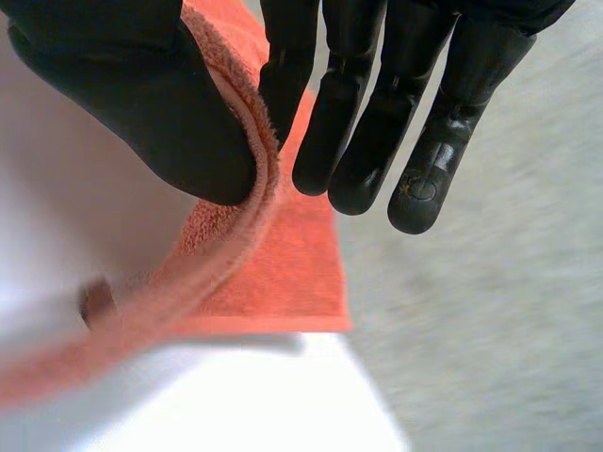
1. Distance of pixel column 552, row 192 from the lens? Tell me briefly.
Seen from the camera, pixel column 552, row 192 lies at a depth of 516mm.
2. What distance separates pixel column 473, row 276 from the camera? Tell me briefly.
Seen from the camera, pixel column 473, row 276 lies at a depth of 552mm.
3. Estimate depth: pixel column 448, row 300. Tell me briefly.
Pixel column 448, row 300 lies at roughly 565mm from the camera.
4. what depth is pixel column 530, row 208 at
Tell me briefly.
Pixel column 530, row 208 appears at a camera distance of 525mm.
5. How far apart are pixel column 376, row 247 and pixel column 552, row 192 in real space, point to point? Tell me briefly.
The vector from pixel column 376, row 247 to pixel column 552, row 192 has a length of 258mm.
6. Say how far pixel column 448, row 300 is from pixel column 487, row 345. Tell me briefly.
The estimated distance from pixel column 487, row 345 to pixel column 448, row 300 is 85mm.
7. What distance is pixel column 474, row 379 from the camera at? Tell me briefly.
The estimated depth of pixel column 474, row 379 from the camera is 559mm.
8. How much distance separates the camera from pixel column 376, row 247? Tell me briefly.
From where the picture was taken, pixel column 376, row 247 is about 595mm away.
